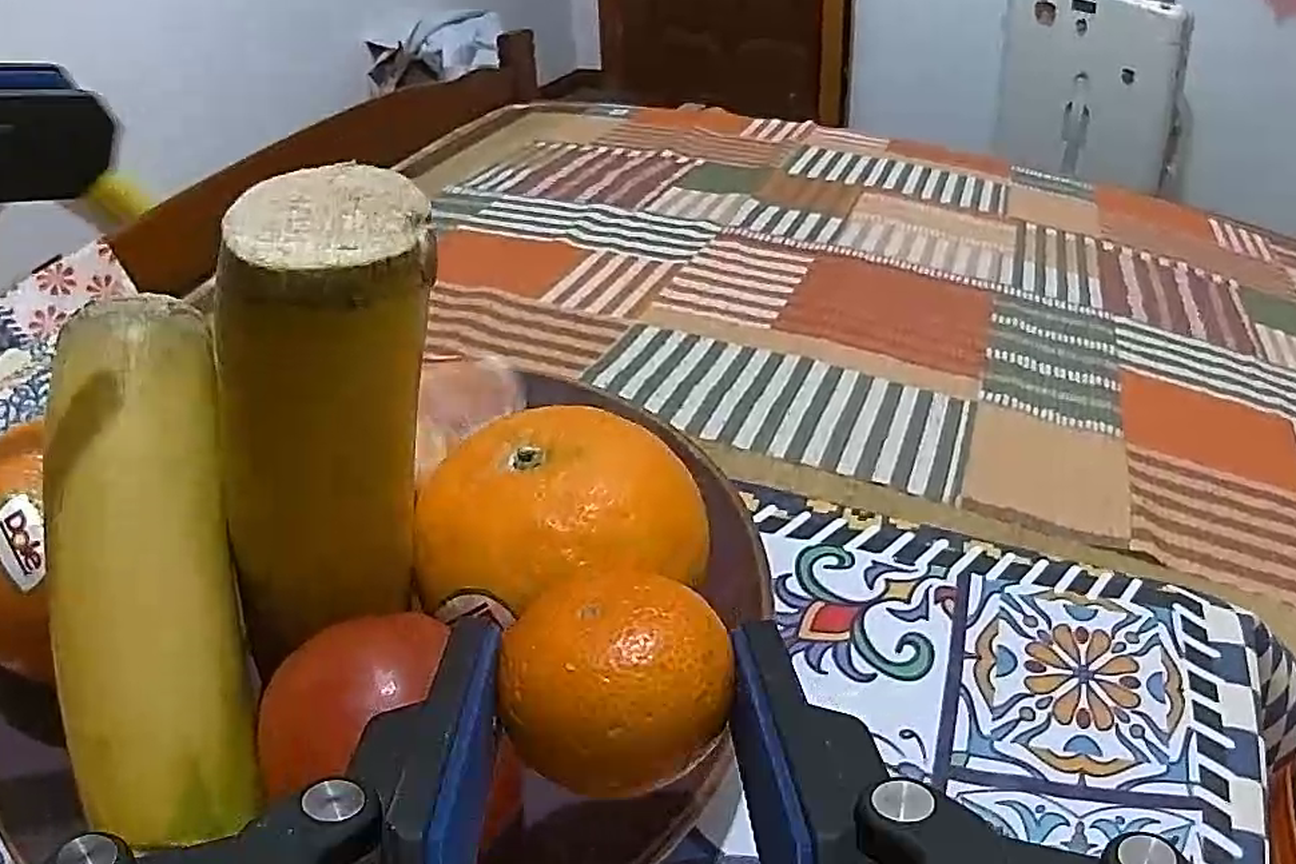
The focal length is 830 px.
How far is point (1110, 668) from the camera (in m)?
0.17
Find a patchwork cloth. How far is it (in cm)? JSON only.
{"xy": [1109, 365], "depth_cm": 61.8}
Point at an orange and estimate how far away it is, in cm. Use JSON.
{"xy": [619, 667], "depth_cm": 10.3}
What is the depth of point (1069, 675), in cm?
17.5
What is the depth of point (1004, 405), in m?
0.58
